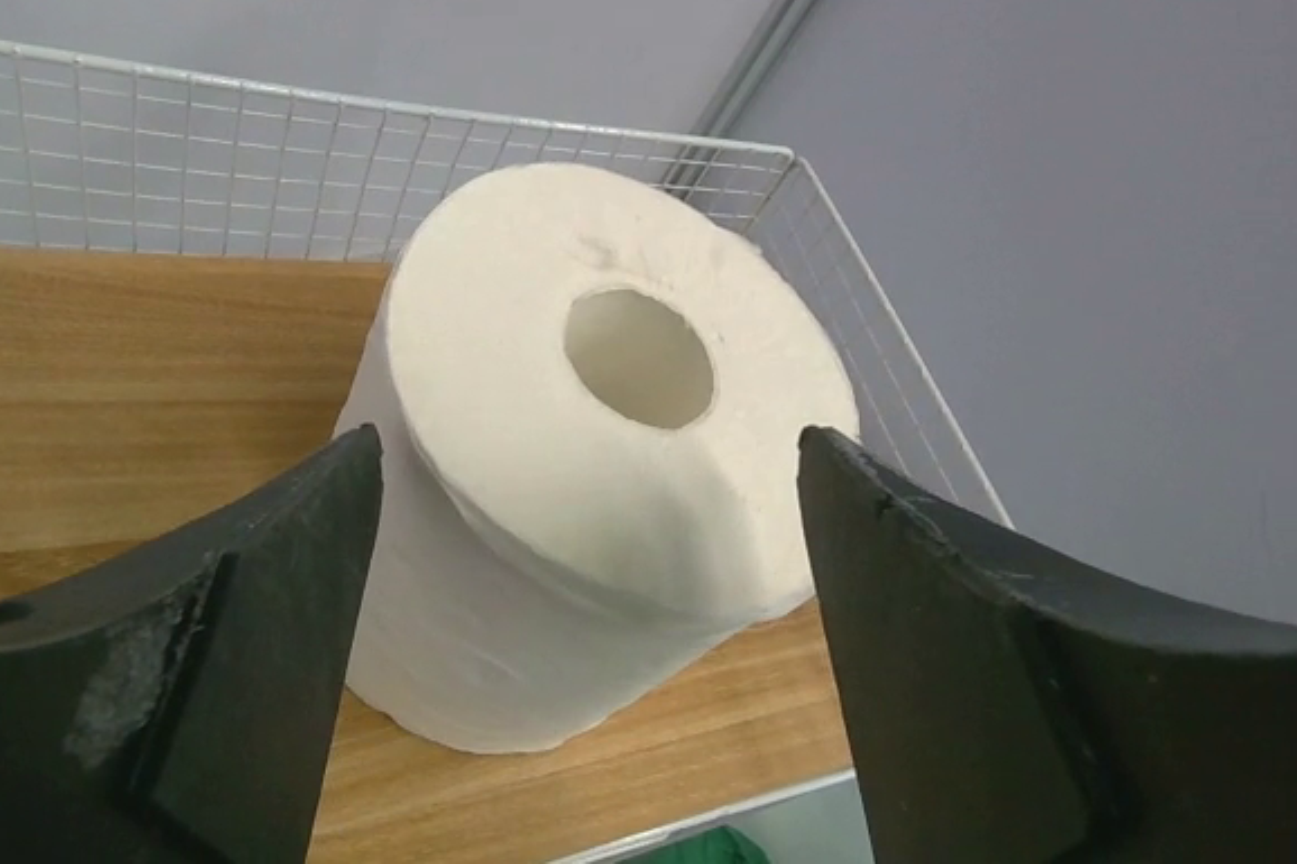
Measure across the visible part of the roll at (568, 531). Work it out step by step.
Physical size: about 14.5 cm
Opposite edges: (508, 750), (661, 194)
Apparent size = sqrt((661 - 508)^2 + (750 - 194)^2) = 577 px
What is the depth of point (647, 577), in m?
0.161
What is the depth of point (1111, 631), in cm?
6.1
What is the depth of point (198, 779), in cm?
8.1
